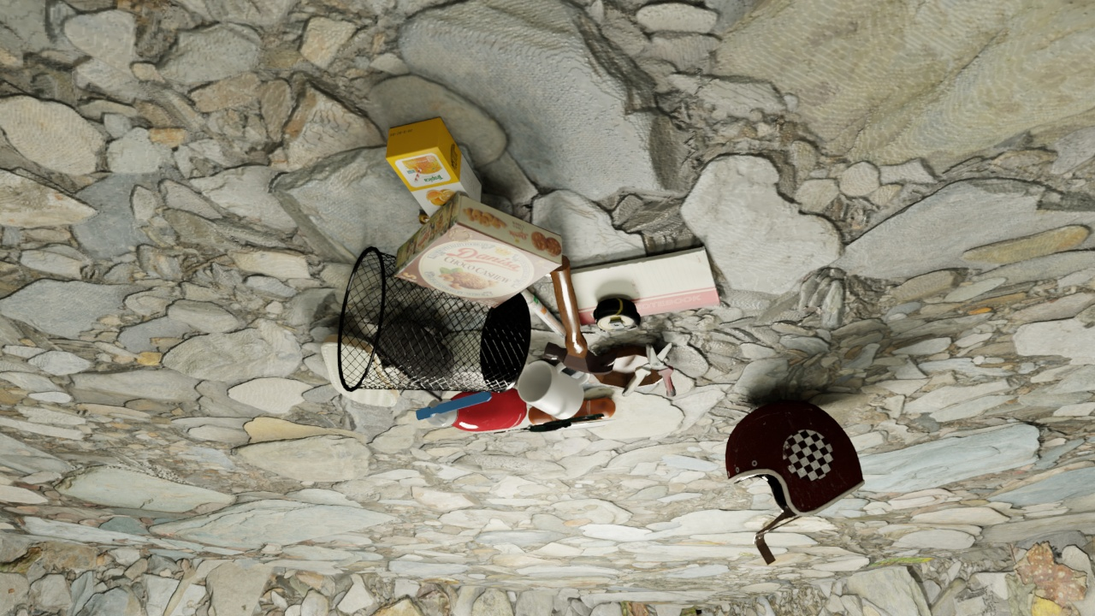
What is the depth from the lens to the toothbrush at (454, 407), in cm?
114.4
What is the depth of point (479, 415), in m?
1.260
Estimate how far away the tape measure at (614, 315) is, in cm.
111.2
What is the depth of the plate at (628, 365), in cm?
129.2
